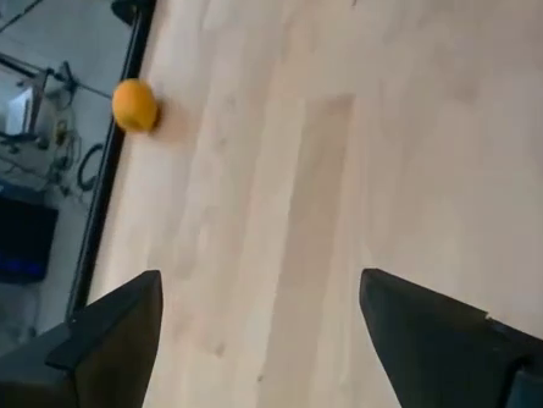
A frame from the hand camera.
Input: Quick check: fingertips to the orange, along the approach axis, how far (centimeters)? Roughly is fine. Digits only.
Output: 42
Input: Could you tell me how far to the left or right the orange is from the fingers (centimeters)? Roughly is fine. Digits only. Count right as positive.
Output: -12
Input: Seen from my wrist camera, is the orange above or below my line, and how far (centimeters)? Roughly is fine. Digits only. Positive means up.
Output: 3
